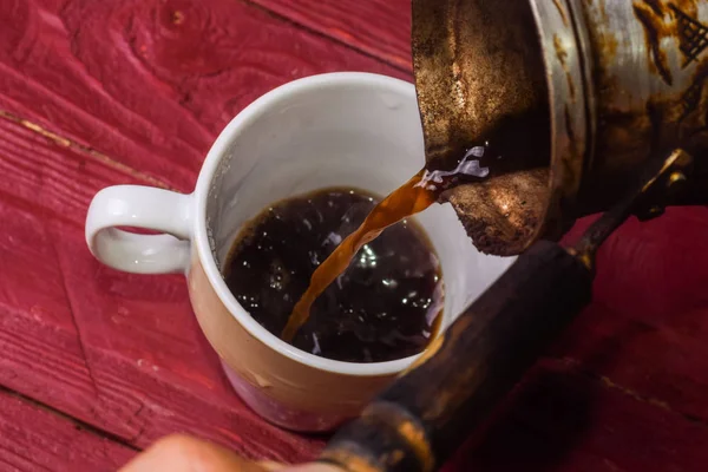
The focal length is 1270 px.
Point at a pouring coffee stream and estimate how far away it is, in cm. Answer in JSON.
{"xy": [387, 217], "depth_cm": 33.6}
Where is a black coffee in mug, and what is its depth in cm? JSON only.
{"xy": [356, 296], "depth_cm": 36.5}
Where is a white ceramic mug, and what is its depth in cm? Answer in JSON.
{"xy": [263, 176], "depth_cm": 35.5}
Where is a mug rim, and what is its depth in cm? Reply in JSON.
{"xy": [203, 235], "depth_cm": 31.2}
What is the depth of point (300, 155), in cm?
36.0
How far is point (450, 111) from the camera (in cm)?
33.1
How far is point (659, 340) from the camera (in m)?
0.368
